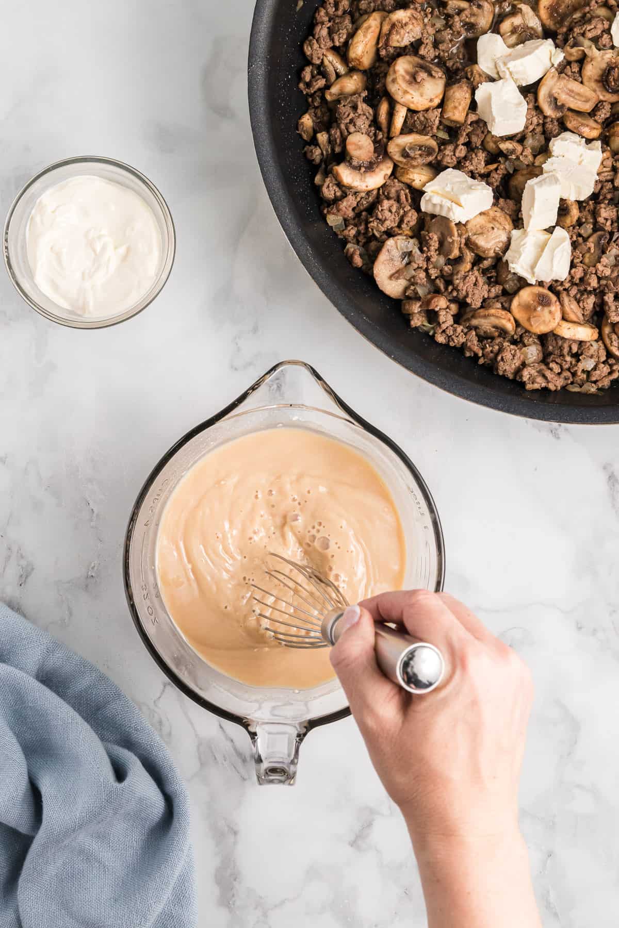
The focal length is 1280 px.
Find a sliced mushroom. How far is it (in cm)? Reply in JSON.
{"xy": [394, 266], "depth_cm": 65.5}
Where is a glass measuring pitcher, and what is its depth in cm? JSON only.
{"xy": [149, 610], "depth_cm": 65.0}
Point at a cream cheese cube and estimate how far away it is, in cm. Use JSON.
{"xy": [456, 196], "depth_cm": 64.2}
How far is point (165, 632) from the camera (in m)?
0.65
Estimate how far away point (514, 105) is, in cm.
64.2
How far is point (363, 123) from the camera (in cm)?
64.5
